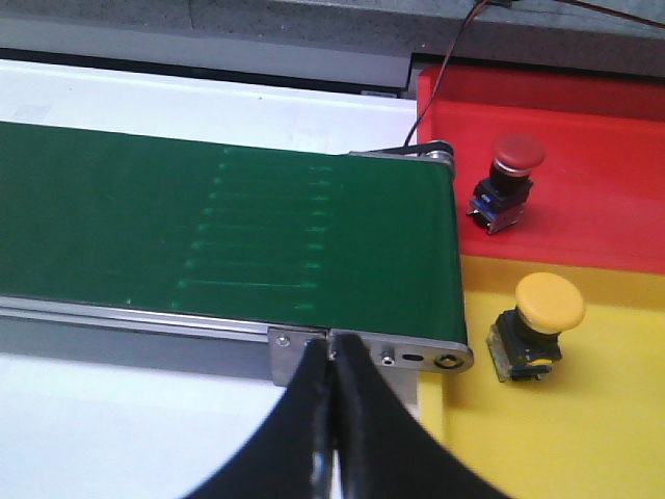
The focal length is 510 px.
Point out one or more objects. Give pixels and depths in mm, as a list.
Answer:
- red tray (592, 156): 487 mm
- yellow tray (603, 417): 322 mm

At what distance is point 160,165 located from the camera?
1.180 ft

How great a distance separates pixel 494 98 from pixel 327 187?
26.7 cm

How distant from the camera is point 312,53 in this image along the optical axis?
52.4 centimetres

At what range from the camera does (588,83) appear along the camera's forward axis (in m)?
0.503

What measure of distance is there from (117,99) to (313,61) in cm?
20.2

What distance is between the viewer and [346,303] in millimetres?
291

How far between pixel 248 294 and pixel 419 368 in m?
0.106

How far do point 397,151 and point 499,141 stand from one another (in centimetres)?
7.4

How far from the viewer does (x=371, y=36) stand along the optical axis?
0.489 metres

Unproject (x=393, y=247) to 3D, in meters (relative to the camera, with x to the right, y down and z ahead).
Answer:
(0.036, 0.006, 0.319)

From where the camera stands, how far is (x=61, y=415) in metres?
0.313

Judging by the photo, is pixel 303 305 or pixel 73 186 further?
pixel 73 186

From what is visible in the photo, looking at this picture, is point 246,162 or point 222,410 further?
point 246,162

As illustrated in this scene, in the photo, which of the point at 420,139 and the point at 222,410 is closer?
the point at 222,410

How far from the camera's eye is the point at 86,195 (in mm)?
339

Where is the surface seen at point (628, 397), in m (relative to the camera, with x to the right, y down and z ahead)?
(0.188, 0.102, 0.331)

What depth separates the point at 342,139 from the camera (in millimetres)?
495
